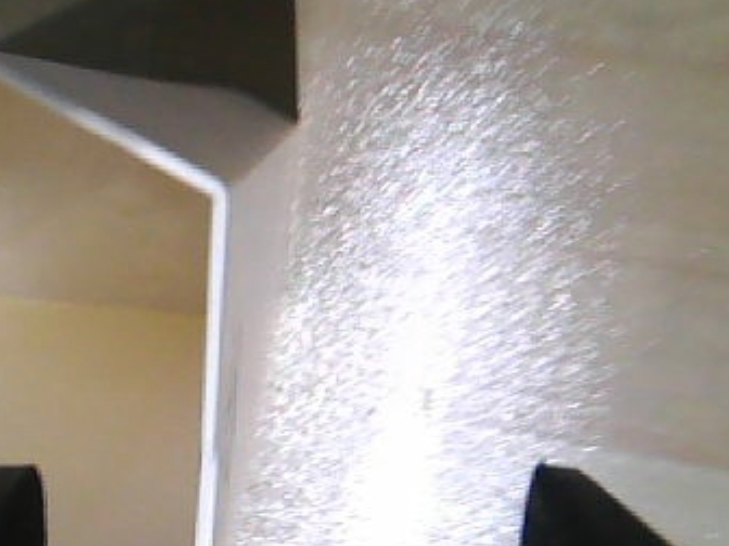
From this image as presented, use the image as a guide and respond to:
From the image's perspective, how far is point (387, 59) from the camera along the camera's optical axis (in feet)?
2.084

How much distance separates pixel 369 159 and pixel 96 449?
0.837 feet

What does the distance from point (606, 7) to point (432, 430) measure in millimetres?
271

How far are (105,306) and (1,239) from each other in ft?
0.250

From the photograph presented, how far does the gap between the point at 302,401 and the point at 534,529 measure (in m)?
0.564

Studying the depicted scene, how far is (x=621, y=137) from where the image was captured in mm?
640

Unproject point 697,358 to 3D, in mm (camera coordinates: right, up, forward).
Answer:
(199, -52, 666)

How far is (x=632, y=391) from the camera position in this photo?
669 millimetres

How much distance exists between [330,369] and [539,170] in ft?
0.571

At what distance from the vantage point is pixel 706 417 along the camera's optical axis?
2.203 ft

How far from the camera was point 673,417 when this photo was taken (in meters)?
0.672

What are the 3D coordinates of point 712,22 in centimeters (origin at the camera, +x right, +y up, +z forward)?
(19.6, 14.2, 63.0)

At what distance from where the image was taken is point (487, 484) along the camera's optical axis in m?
0.680

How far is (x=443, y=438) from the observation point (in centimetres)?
67.6

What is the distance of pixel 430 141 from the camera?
641 mm

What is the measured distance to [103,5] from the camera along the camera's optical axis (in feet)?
2.122

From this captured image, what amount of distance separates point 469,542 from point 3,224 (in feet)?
1.160

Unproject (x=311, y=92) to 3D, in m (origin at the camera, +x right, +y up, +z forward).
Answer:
(-0.031, 0.108, 0.641)
